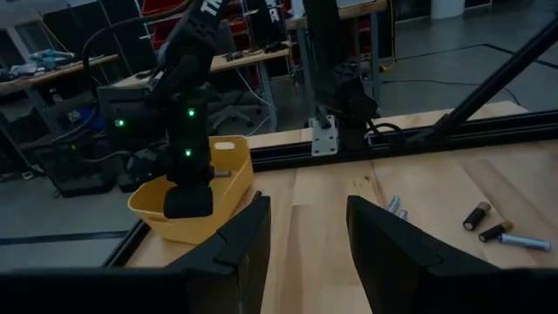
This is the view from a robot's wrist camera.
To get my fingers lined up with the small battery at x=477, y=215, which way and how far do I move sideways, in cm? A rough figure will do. 24 centimetres to the right
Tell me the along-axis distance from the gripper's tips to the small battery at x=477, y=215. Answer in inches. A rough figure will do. 8 inches
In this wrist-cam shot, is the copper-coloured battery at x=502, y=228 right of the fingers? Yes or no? Yes
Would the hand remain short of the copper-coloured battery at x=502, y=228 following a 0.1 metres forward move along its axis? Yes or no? Yes
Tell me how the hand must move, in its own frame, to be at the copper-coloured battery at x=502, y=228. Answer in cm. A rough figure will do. 25 centimetres to the right / 13 centimetres down / 19 centimetres forward
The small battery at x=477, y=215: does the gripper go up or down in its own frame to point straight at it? Down
